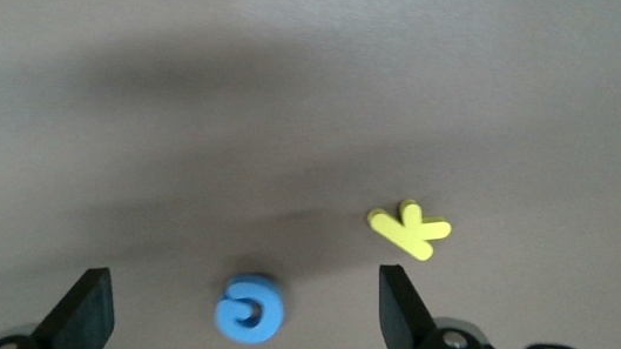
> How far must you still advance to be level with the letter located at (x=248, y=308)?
~0.048 m
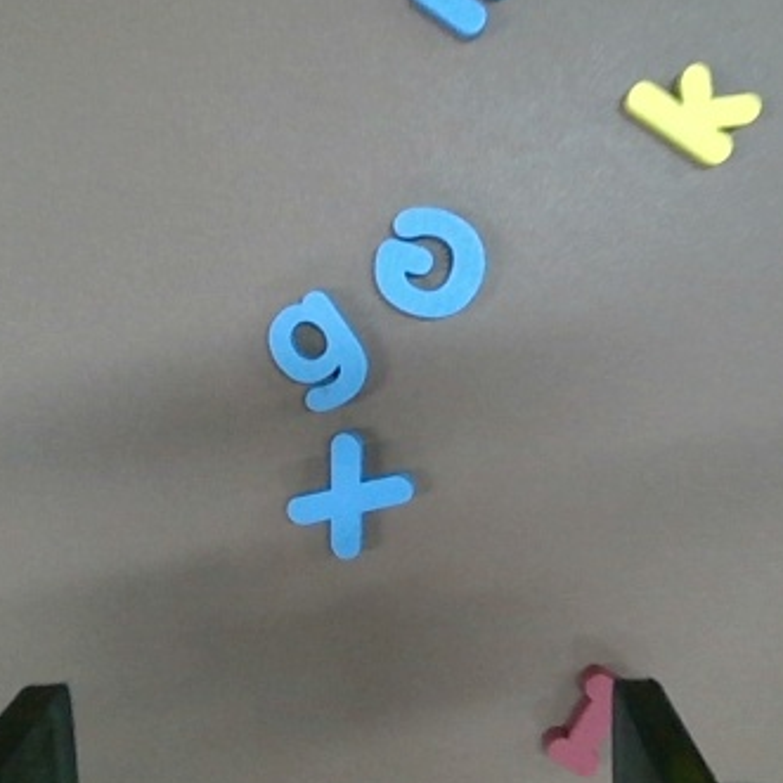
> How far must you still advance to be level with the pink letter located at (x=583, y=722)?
~0.106 m
